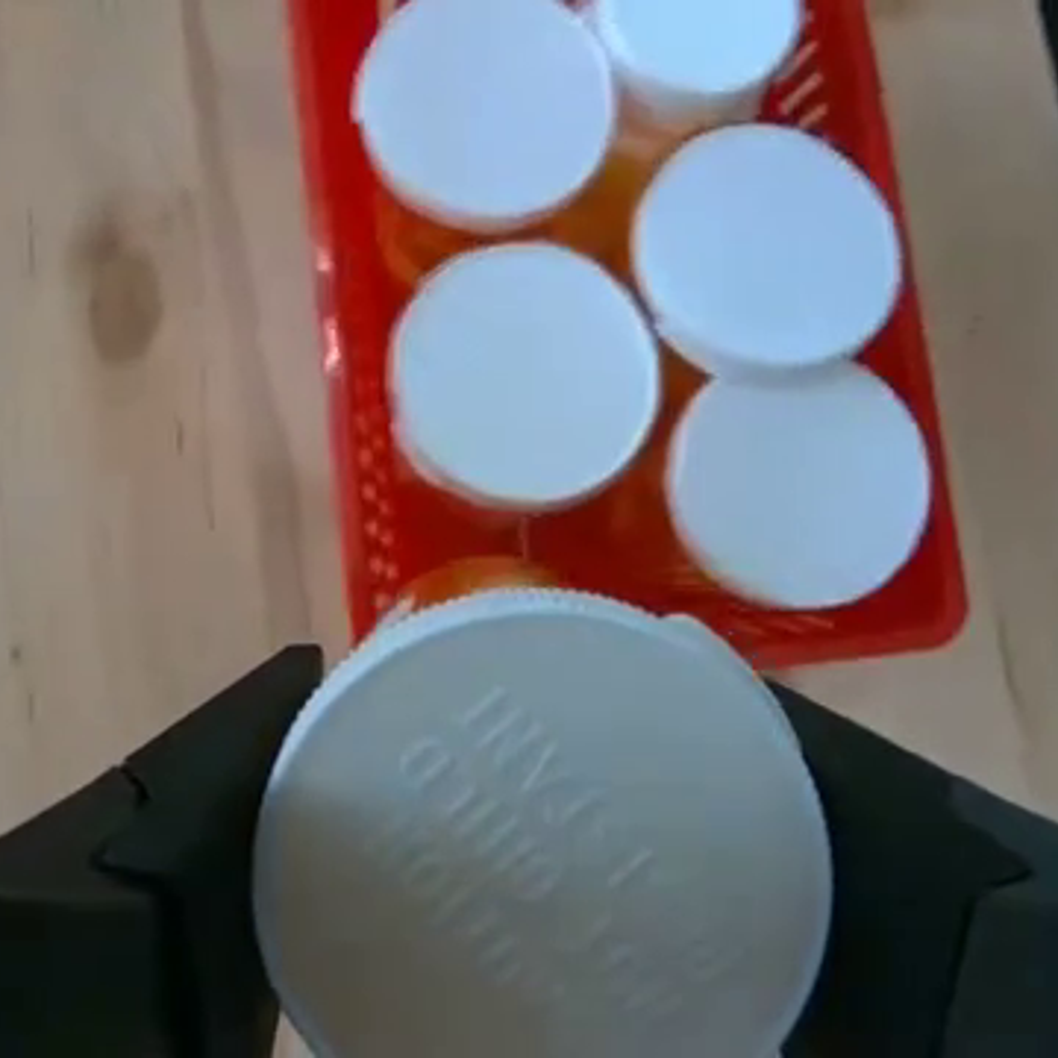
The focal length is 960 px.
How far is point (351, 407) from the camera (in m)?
0.172
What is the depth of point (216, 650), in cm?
21.8
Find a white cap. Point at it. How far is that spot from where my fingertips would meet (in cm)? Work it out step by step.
Where the fingertips would meet: pixel (518, 704), depth ≈ 11.0 cm
White cap: pixel (545, 883), depth ≈ 7.5 cm
Forward = object depth - fingertip depth = 7.5 - 11.0 = -3.5 cm
Right of the fingertips ≈ -0.1 cm
Down from the fingertips ≈ 0.8 cm
Straight-line distance = √(forward² + right² + down²) = √((-3.5)² + (-0.1)² + 0.8²) = 3.6 cm
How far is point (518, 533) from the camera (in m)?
0.174
